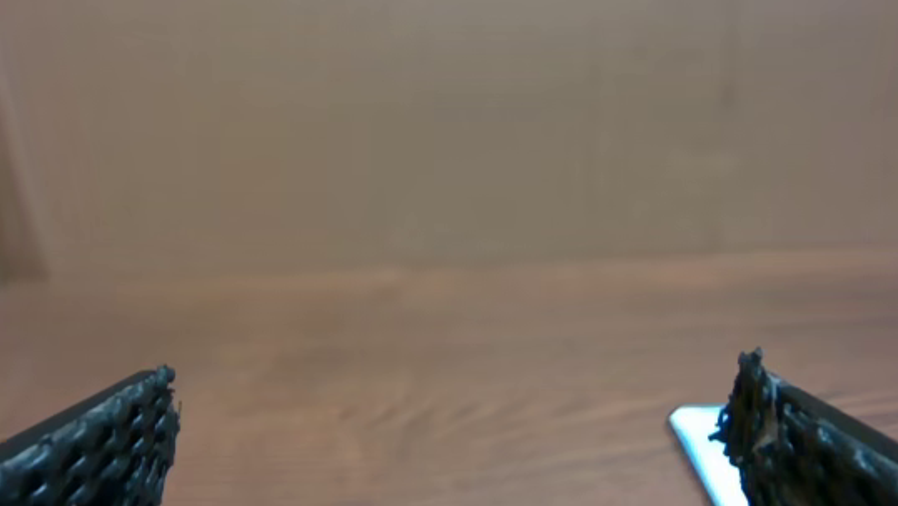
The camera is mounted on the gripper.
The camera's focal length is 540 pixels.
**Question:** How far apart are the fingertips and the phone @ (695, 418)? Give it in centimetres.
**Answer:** 34.9 cm.

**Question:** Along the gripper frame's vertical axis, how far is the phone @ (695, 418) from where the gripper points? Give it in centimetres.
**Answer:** 22.2 cm down.

